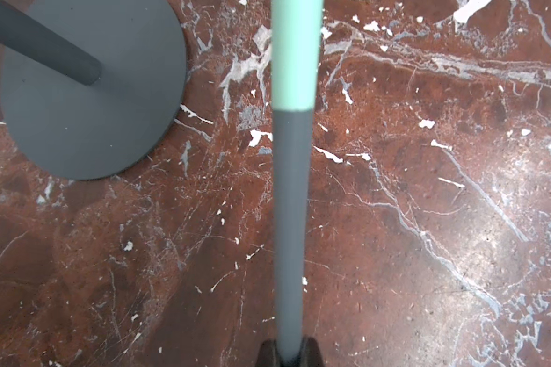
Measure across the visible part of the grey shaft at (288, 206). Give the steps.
Real span ≈ 6.1 cm
Edge pixels: (282, 363), (293, 112)
Apparent span = √((293 − 282)² + (363 − 112)²) = 251 px
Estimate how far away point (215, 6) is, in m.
0.215
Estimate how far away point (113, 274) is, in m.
0.207
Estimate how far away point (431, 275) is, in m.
0.183
